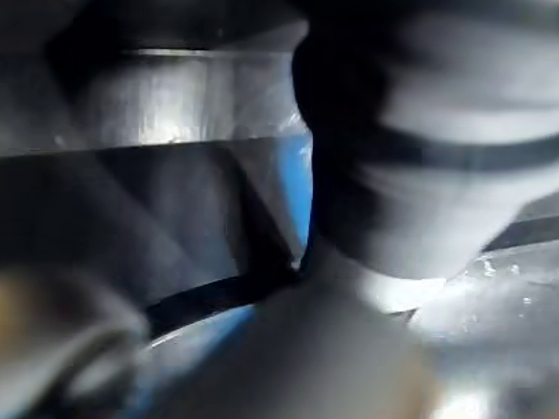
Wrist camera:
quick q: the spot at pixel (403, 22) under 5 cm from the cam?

No

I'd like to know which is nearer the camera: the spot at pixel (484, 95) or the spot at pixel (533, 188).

The spot at pixel (484, 95)

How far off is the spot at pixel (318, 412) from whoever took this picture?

9 cm

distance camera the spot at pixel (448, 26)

9 cm

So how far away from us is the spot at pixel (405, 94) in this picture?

11 cm

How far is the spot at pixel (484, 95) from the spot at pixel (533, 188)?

4 cm

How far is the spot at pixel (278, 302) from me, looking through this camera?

11 cm

